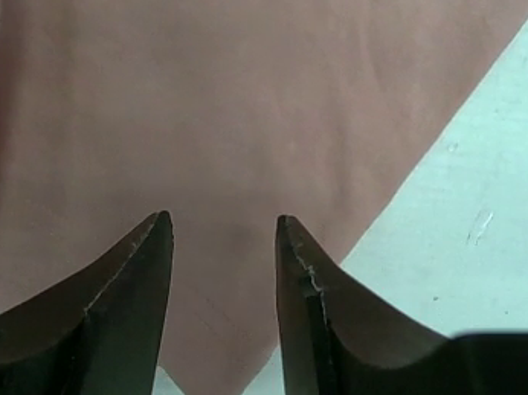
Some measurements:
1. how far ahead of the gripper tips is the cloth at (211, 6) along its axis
Roughly 0.055m.
